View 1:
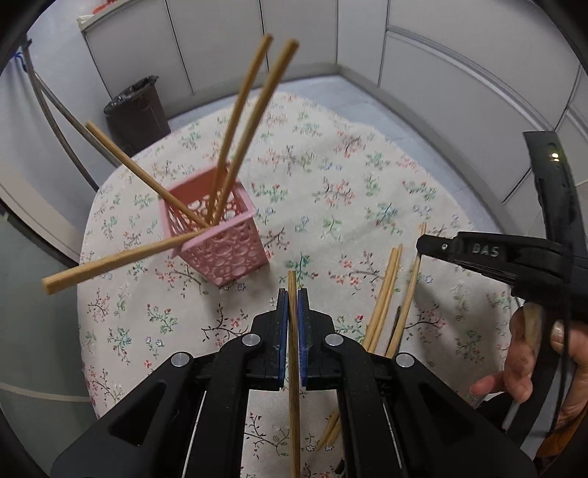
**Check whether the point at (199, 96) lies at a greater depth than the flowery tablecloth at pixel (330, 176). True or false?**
True.

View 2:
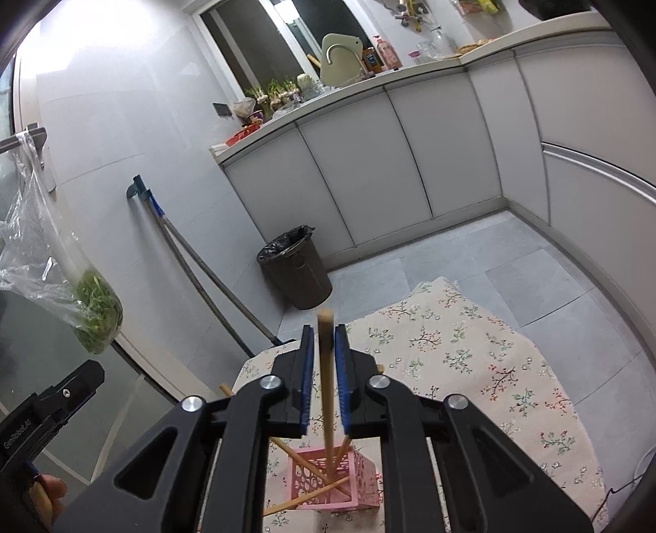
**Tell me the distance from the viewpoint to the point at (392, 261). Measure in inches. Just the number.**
44.6

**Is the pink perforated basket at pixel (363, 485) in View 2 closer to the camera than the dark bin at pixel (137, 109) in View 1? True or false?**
True.

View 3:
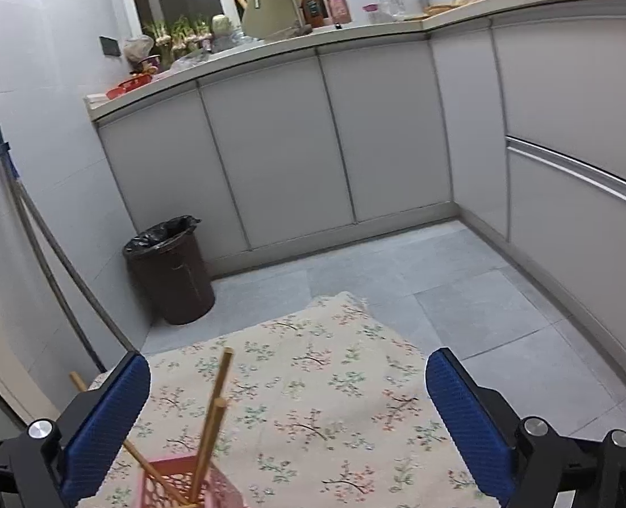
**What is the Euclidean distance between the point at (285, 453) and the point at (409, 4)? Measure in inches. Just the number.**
68.3

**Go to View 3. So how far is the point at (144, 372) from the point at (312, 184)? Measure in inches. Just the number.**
45.2

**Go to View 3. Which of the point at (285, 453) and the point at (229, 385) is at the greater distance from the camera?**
point at (229, 385)

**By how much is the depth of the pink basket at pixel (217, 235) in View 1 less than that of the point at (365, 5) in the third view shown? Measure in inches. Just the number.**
47.2

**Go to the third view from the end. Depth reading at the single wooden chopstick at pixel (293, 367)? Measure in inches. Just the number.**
4.9

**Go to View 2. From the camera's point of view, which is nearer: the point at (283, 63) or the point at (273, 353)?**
point at (273, 353)

